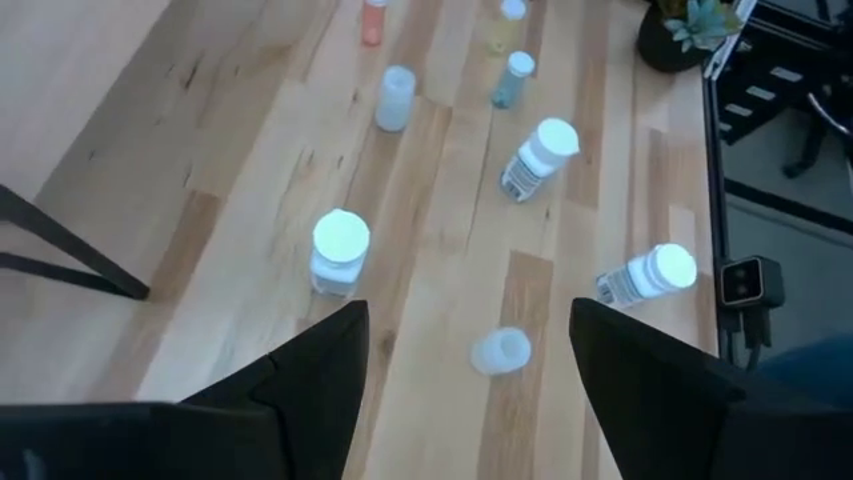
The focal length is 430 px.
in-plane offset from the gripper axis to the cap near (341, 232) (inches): 2.9 to the left, 1.5 down
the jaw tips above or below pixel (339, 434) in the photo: above
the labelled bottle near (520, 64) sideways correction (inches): 3.1 to the right
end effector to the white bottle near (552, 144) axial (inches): 11.2
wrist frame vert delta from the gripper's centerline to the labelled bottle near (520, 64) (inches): 3.1 up
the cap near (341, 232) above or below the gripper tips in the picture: above
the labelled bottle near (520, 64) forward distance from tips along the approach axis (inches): 14.6
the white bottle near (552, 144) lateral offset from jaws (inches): 3.7 to the right
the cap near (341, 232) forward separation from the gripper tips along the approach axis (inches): 7.4
